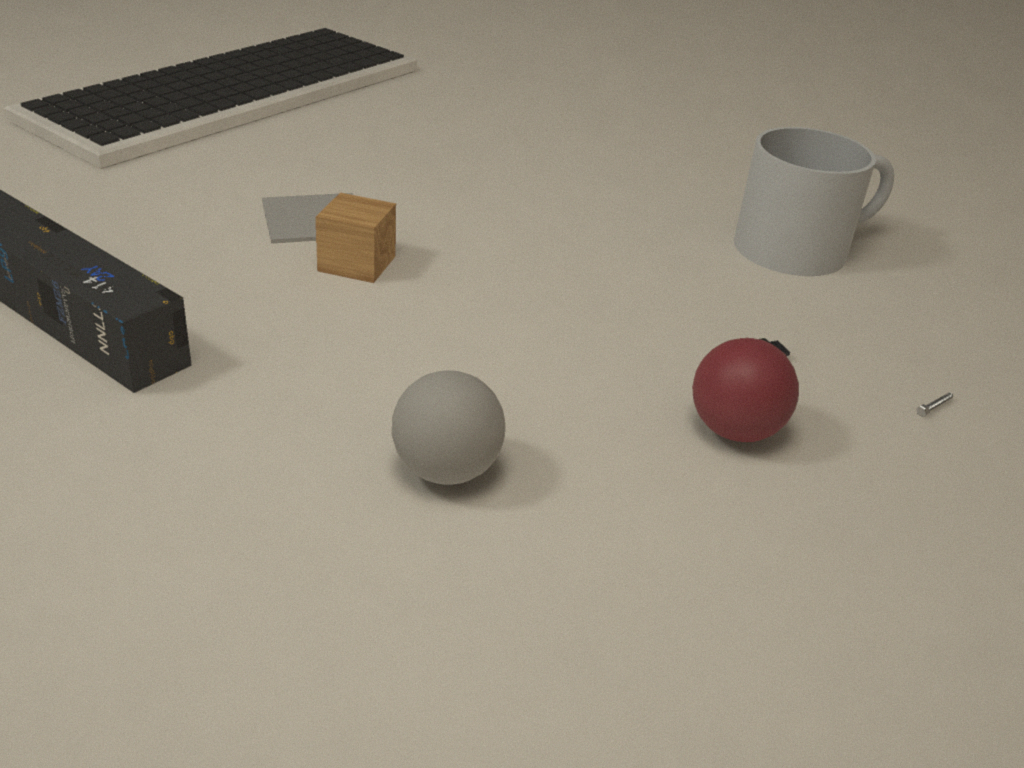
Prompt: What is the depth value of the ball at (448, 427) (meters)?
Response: 0.482

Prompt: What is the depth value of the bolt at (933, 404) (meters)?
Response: 0.603

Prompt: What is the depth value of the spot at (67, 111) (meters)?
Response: 0.836

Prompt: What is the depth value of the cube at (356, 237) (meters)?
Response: 0.661

